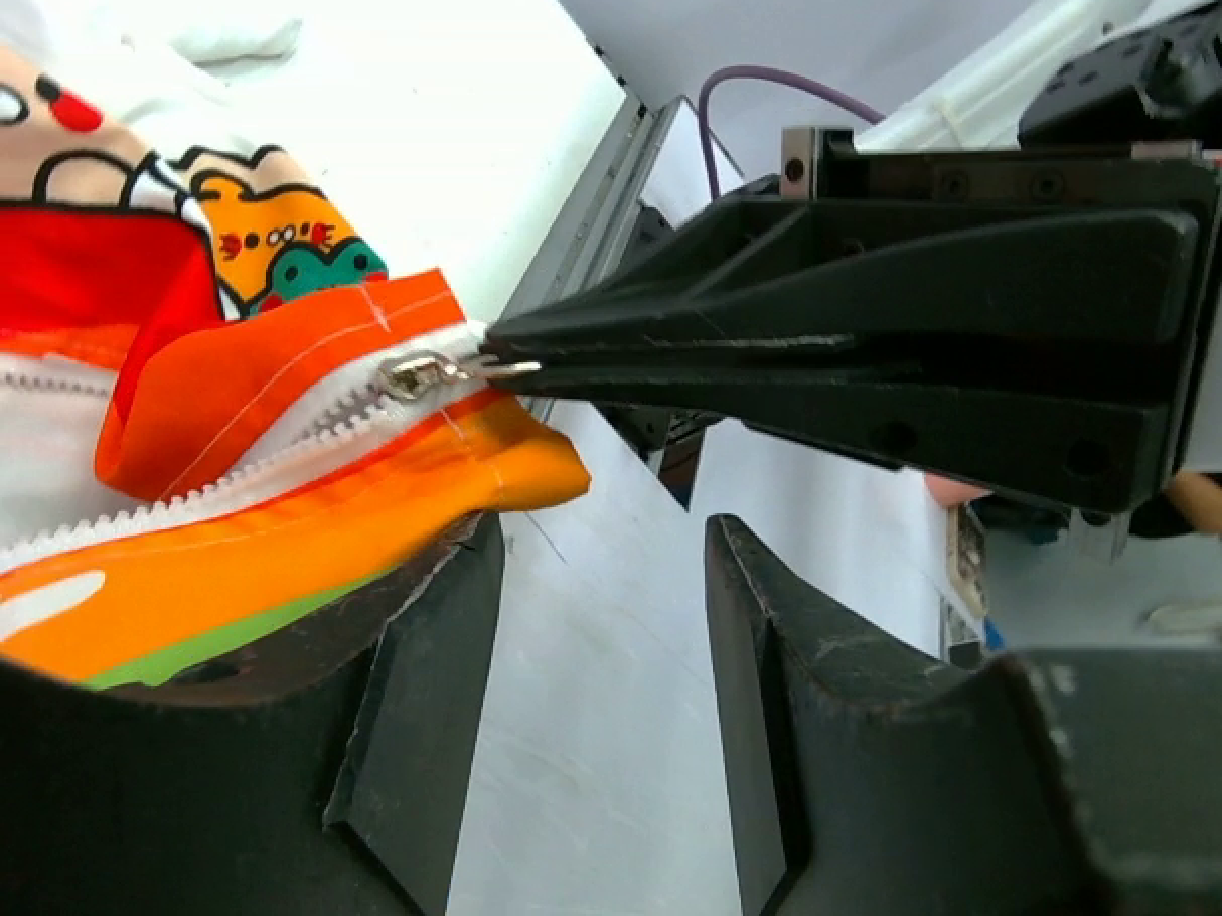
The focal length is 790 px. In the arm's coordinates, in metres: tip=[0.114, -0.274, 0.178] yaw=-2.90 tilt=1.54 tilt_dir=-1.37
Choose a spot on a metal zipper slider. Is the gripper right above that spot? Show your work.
Metal zipper slider: at (413, 373)
Where the gripper would land: (195, 705)
Gap right in the image ≈ -0.035 m (measured in the arm's xy plane; from this camera angle, the point appears right of the landing spot)
Gap up in the image ≈ 0.027 m
Image right, in the arm's axes = (cos(yaw), sin(yaw)) = (cos(-2.90), sin(-2.90)) = (-0.971, -0.239)
Image up, in the arm's axes = (-sin(yaw), cos(yaw)) = (0.239, -0.971)
Move = gap right * image right + gap up * image up = -0.035 * (-0.971, -0.239) + 0.027 * (0.239, -0.971) = (0.040, -0.018) m
Goal = tip + move = (0.114, -0.274) + (0.040, -0.018) = (0.154, -0.292) m
Distance to move = sqrt(0.040^2 + (-0.018)^2) = 0.044 m
Lined up (within 0.02 m)? 0.044 >= 0.02, so no
